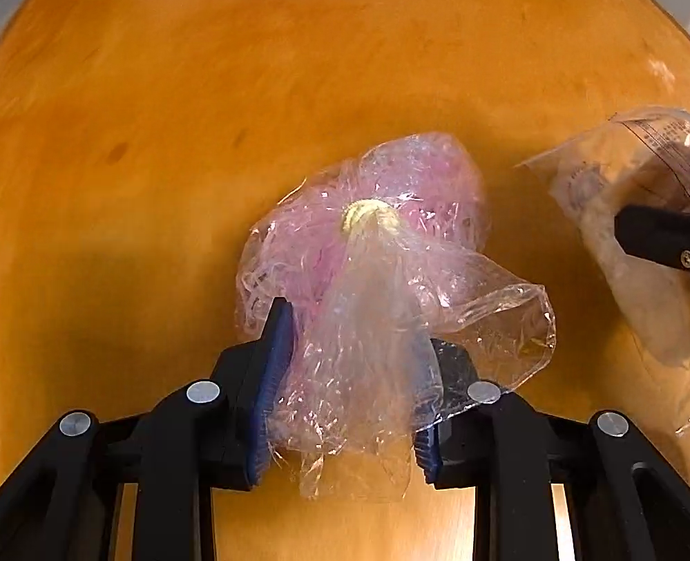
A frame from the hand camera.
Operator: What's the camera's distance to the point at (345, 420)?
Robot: around 3.4 inches
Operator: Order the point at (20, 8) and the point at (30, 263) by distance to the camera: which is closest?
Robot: the point at (30, 263)
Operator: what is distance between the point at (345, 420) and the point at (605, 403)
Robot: around 5.2 inches
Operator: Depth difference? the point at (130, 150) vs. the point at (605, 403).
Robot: around 1.6 inches
